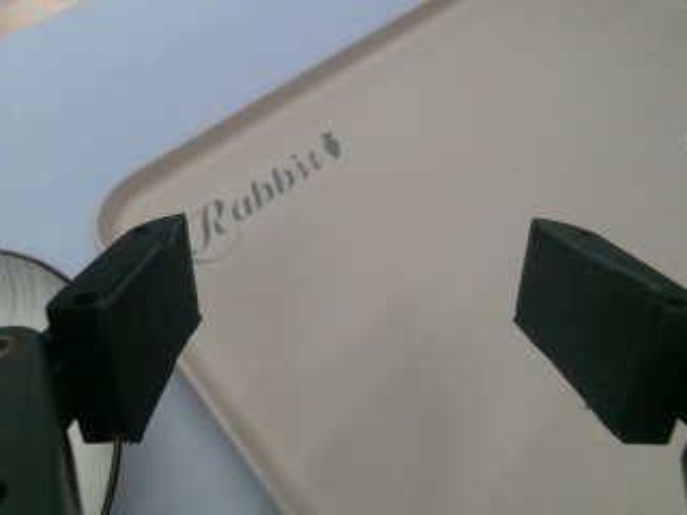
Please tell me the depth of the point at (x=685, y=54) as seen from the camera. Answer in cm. About 27.6 centimetres
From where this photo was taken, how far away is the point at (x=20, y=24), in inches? About 15.3 inches
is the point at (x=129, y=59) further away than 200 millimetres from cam Yes
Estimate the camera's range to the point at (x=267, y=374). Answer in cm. About 18.2 centimetres
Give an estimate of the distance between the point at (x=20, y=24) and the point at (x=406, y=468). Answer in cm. About 46.6 centimetres
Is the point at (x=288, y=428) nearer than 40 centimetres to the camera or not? Yes
